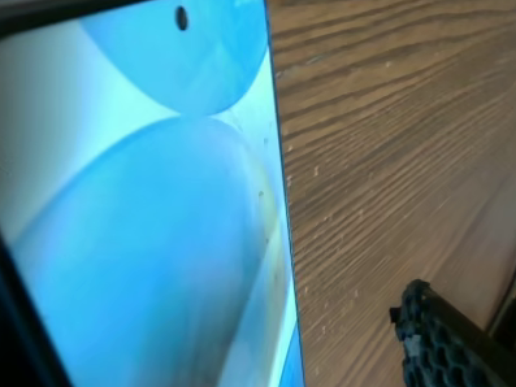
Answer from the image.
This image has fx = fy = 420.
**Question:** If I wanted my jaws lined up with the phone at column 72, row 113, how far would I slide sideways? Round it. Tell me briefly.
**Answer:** Maybe 1 inch left.

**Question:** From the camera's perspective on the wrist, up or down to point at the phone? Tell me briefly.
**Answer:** In the picture, up.

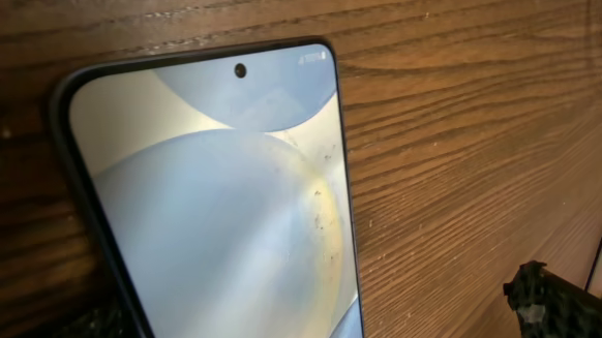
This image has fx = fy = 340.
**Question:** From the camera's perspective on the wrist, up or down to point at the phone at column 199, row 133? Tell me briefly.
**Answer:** In the picture, up.

